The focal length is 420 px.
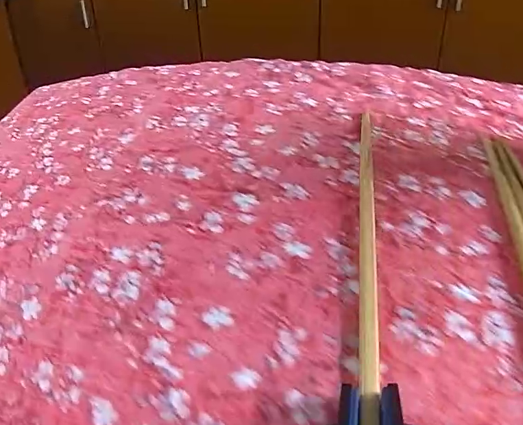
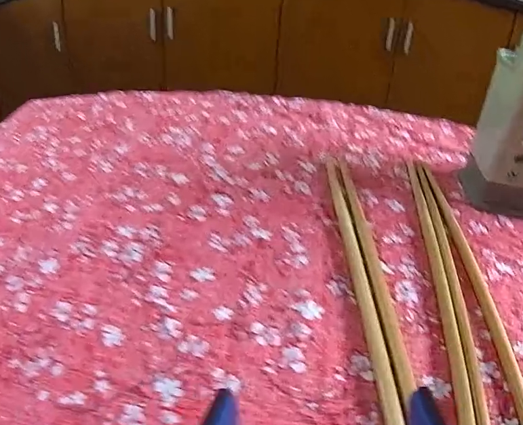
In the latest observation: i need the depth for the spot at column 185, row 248 approx. 0.225 metres
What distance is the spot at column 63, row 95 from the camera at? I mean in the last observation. approx. 1.441 metres
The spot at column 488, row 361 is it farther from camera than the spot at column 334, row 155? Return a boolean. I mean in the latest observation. false
